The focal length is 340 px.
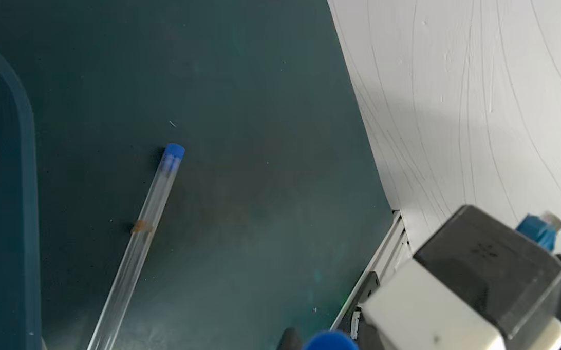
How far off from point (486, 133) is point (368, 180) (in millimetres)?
233

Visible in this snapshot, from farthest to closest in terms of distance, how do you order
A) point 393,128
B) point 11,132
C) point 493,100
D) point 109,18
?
point 393,128
point 493,100
point 109,18
point 11,132

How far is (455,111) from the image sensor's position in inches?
23.88

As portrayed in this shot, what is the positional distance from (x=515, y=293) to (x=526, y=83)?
0.60m

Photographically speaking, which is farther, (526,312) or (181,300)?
(181,300)

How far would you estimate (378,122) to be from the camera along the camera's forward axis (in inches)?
27.19

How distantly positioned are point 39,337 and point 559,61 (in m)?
0.69

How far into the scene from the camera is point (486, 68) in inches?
21.99

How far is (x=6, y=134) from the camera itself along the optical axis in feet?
0.60

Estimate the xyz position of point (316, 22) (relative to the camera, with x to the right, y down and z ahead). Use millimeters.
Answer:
(65, -248, 582)

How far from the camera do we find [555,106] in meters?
0.52

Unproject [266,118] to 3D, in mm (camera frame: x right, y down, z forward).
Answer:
(-14, -67, 425)

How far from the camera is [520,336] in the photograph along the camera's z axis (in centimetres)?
8.2

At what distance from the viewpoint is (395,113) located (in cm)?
66.8

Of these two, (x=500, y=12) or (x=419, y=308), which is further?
(x=500, y=12)

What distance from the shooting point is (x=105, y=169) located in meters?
0.27

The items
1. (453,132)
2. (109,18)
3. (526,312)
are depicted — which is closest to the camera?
(526,312)

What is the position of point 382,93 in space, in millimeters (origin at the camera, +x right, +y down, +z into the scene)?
(208, -157, 669)

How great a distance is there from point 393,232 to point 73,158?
0.57 m

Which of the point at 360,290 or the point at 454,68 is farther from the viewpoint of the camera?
the point at 454,68

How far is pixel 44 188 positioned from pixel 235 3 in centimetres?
28.3

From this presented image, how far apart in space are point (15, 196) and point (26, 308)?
1.86 inches

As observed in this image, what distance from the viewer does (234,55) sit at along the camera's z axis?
0.40 meters
